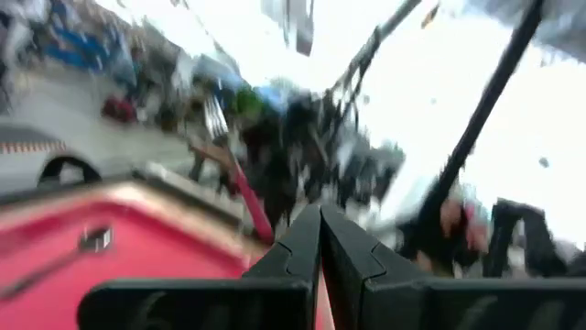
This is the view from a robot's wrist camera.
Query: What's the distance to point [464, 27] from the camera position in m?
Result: 2.85 meters
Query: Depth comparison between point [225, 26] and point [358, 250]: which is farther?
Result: point [225, 26]
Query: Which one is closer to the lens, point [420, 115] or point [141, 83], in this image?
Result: point [420, 115]
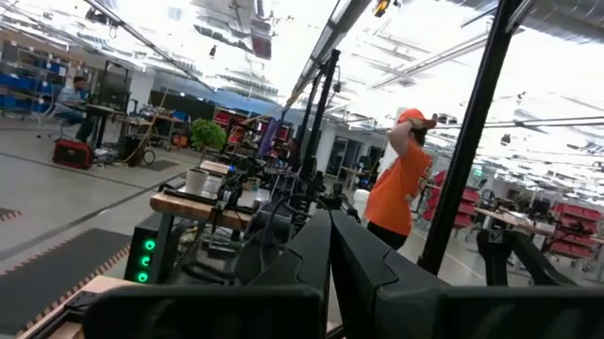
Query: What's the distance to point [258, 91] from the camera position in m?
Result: 5.25 meters
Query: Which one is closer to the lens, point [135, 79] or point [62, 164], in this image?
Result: point [62, 164]
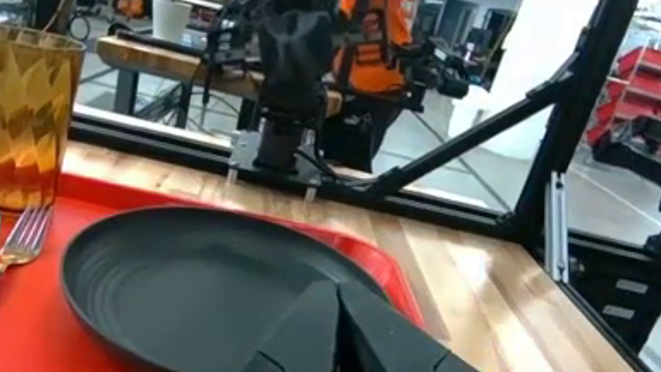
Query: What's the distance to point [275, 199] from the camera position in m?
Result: 0.72 meters
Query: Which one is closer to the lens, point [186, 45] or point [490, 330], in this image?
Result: point [490, 330]
